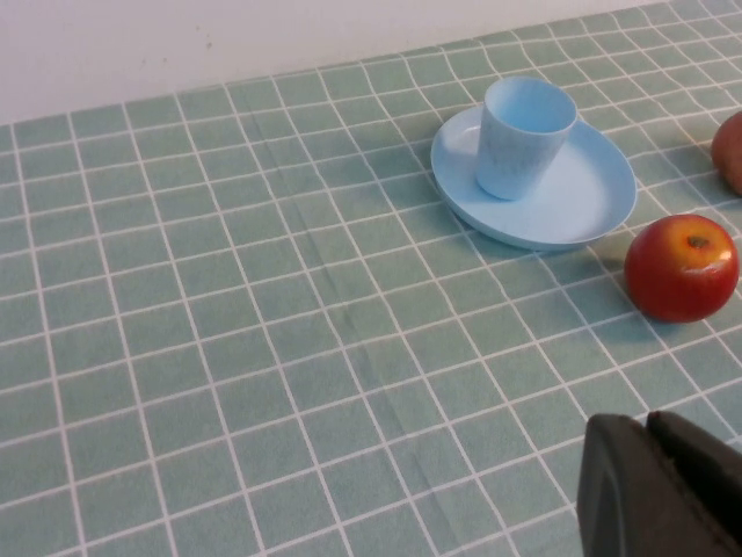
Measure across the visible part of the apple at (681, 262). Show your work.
Real size ≈ 8.1 cm
Edges: (681, 215), (681, 322)
Apparent size = 322 − 215 = 107 px
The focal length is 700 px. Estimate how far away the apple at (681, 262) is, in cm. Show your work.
Depth = focal length × real size / apparent size = 700 × 8.1 / 107 = 53.0 cm
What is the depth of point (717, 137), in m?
0.670
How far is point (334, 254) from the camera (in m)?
0.572
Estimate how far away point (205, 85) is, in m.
0.688
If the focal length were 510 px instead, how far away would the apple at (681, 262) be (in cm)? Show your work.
Depth = focal length × real size / apparent size = 510 × 8.1 / 107 = 38.6 cm
